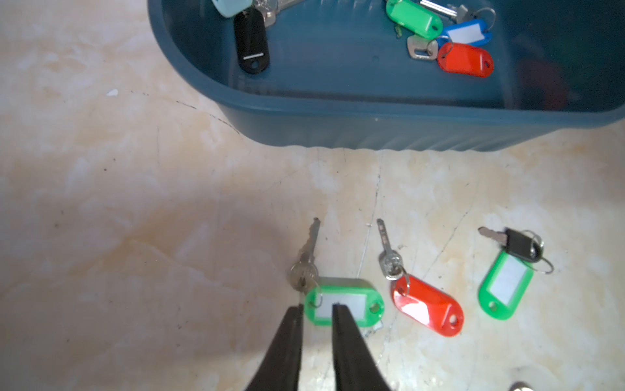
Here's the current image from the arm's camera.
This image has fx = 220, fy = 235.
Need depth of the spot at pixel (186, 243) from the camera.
0.133m.
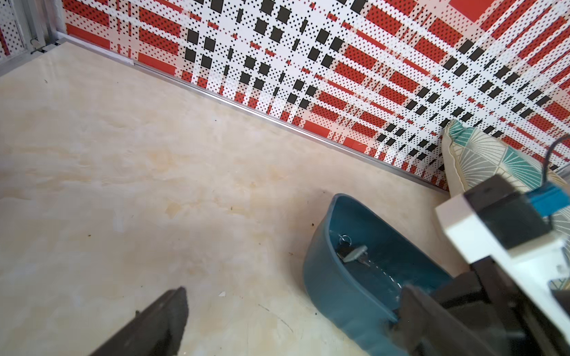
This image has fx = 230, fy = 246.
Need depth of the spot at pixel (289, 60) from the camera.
0.458m.
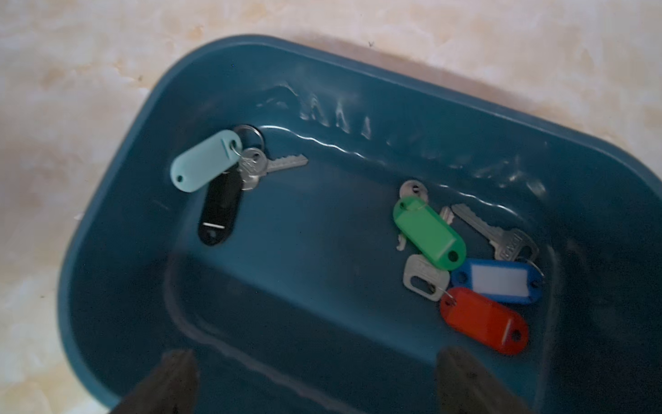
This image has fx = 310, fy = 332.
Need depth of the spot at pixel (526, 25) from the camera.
0.229m.
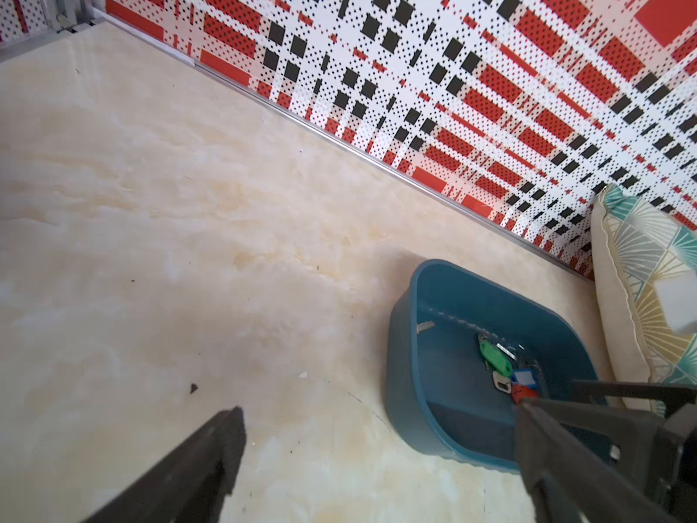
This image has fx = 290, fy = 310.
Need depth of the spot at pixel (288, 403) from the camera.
0.230m.
